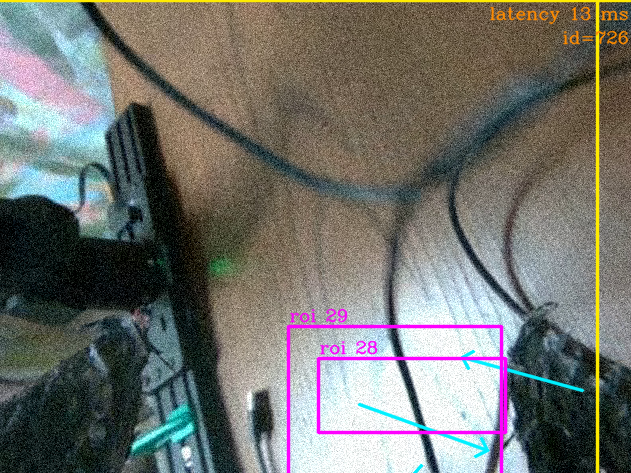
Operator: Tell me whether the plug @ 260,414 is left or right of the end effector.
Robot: left
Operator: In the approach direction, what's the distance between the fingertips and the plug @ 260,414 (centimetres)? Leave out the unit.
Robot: 21.0
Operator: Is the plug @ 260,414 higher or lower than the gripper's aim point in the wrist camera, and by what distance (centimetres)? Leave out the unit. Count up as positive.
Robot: -24.9
